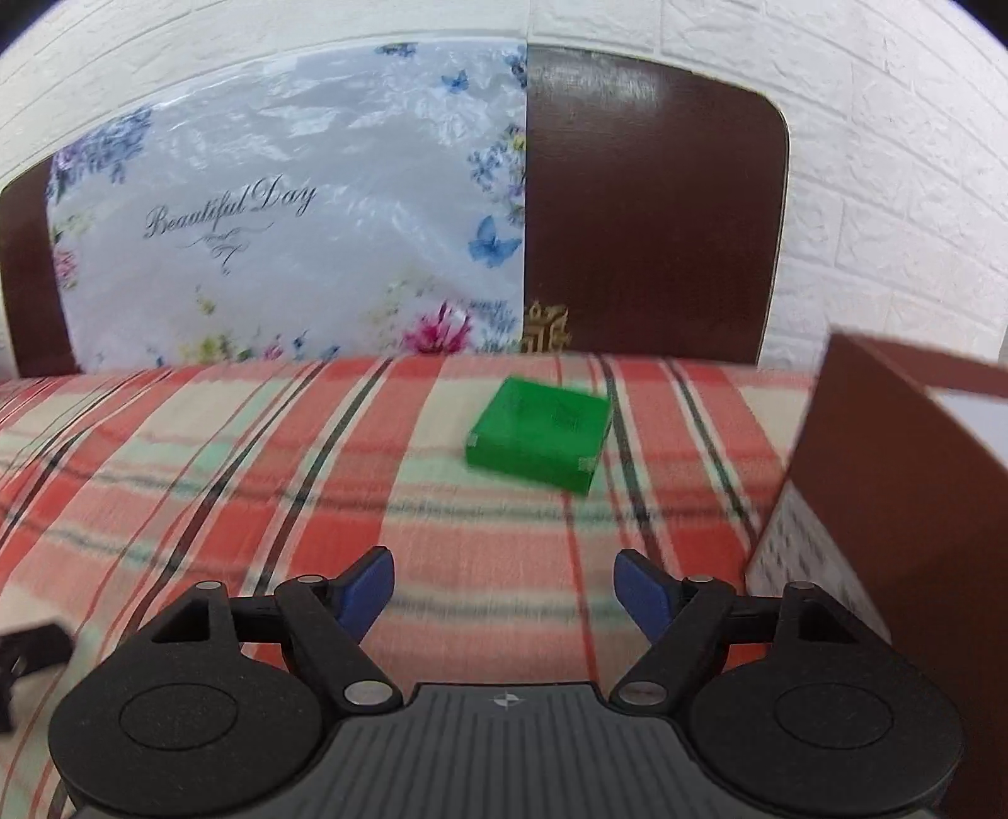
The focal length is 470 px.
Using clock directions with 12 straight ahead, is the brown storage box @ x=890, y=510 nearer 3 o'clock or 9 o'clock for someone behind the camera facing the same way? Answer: 3 o'clock
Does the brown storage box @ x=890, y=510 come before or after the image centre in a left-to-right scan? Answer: after
